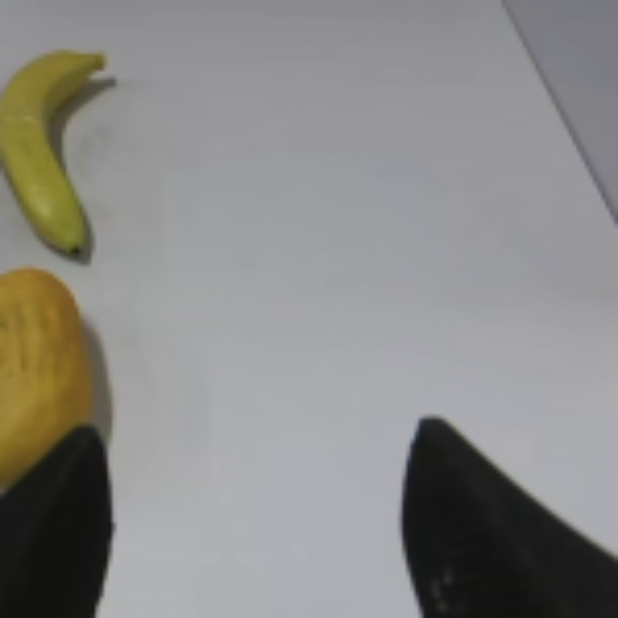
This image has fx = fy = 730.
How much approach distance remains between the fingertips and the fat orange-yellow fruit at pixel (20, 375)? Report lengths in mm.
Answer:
197 millimeters
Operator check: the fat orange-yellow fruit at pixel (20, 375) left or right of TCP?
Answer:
left
